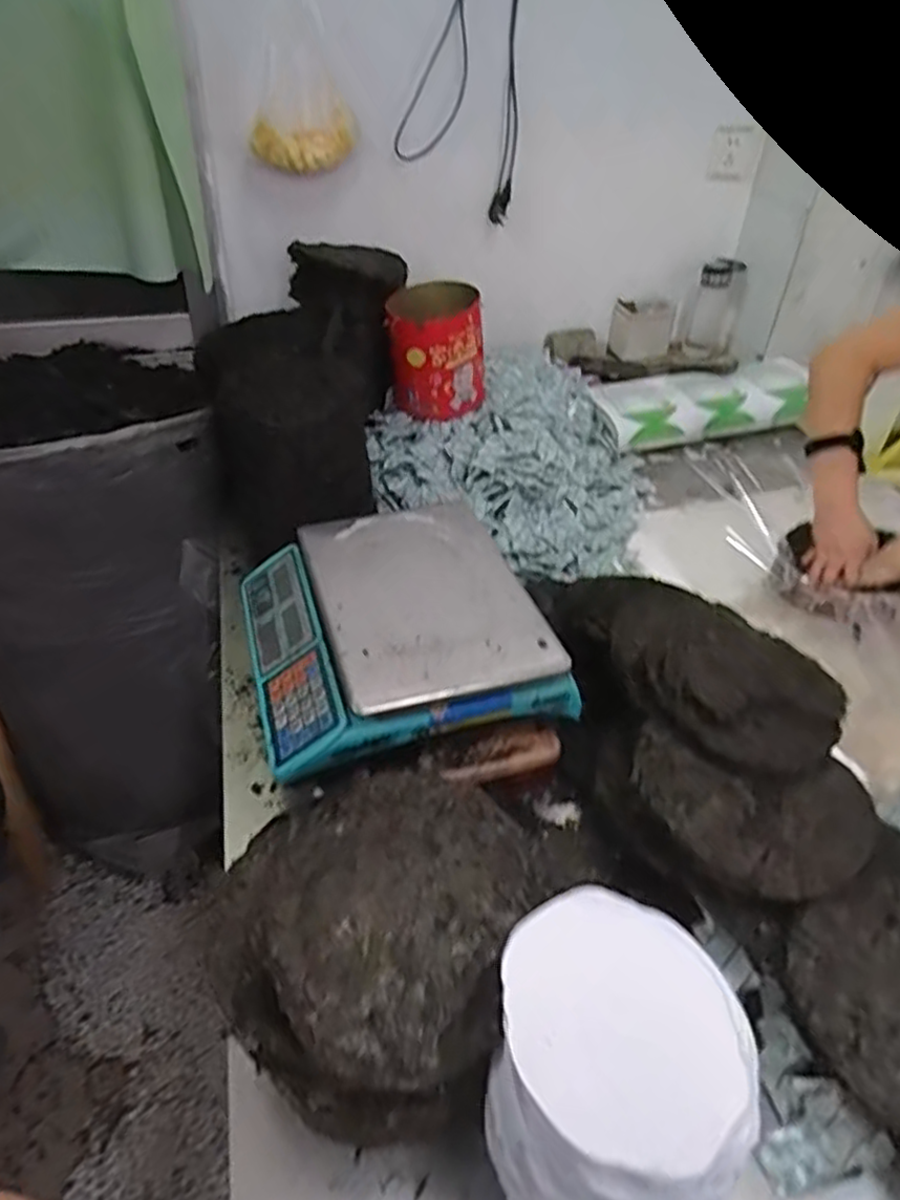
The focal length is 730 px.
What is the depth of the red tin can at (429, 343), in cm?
123.6
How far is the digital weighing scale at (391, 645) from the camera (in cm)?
83.0
